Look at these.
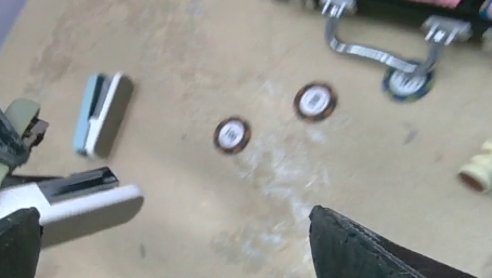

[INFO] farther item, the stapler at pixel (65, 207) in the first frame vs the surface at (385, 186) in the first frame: the surface at (385, 186) in the first frame
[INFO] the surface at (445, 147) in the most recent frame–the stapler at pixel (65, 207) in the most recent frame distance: 295 mm
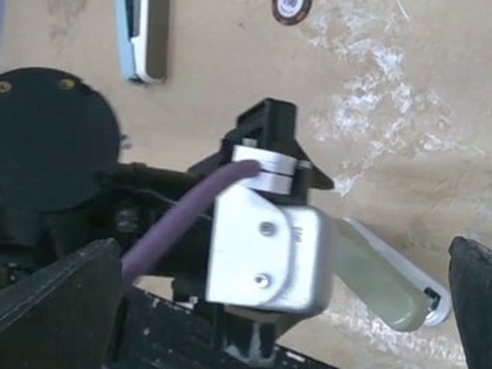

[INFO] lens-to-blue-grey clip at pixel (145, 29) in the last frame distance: 573 mm
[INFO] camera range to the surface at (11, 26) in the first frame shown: 771 mm
